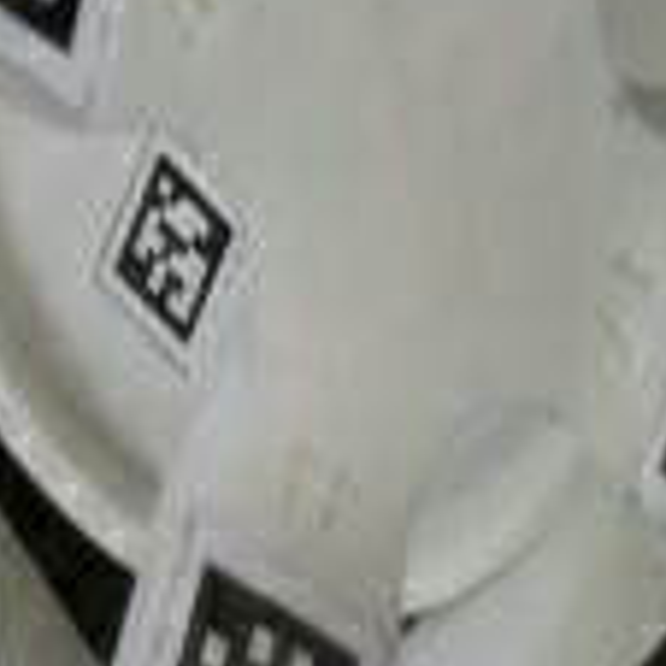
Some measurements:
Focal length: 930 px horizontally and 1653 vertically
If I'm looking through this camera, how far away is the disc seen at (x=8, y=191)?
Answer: 20.5cm
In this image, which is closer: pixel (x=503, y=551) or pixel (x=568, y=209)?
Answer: Pixel (x=568, y=209)
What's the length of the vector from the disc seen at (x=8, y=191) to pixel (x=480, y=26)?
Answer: 14.2cm
